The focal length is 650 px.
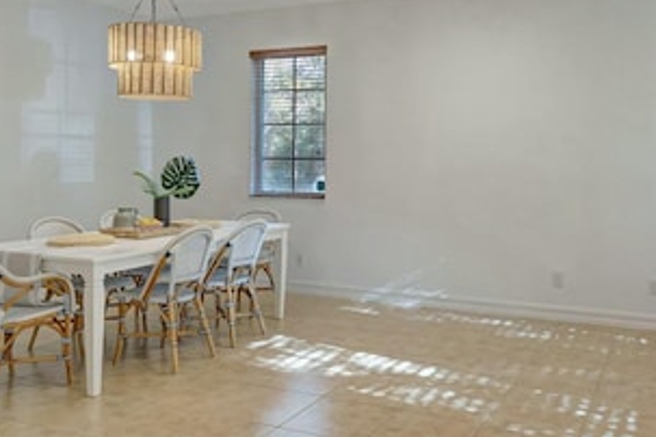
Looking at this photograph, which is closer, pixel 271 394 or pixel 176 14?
pixel 271 394

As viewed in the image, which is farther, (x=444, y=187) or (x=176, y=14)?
(x=176, y=14)

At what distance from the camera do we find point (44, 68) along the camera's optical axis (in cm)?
590

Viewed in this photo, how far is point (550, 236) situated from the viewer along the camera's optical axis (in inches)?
201

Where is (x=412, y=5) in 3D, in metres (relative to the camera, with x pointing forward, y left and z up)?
(5.57, -0.76, 1.89)

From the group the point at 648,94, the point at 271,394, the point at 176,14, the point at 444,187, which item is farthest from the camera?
the point at 176,14

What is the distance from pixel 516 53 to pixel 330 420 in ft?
10.8

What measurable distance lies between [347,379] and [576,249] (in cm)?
222

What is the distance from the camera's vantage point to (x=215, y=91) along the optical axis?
6725 millimetres

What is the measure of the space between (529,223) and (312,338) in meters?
1.93

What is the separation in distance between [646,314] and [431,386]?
6.75 ft

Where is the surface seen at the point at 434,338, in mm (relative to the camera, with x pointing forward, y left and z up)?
(4763, -781, -844)

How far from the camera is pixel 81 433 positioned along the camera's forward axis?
331 cm

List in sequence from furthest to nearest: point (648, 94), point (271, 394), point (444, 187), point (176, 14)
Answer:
point (176, 14) → point (444, 187) → point (648, 94) → point (271, 394)

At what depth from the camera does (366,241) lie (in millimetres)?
6000

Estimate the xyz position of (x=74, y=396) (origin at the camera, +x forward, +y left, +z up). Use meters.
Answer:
(3.81, 1.32, -0.92)

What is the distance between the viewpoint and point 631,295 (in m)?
4.82

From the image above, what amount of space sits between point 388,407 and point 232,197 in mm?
3689

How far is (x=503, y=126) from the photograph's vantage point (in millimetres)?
5241

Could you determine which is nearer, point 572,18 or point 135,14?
point 572,18

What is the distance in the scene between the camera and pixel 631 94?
15.4ft

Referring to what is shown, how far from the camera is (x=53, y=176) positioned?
239 inches

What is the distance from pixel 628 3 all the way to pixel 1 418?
188 inches
